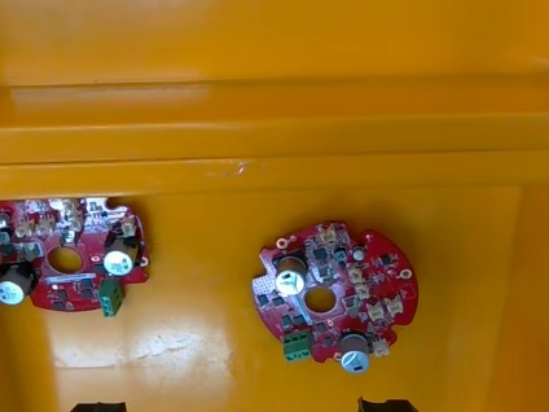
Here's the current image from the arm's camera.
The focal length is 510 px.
Operator: The red circuit board seen at x=381, y=286: which way does the green block seen at x=294, y=347 have to move to get there, right or left?
Robot: right
Operator: Is the green block seen at x=294, y=347 less than 3 cm wide from edge to edge?
Robot: yes
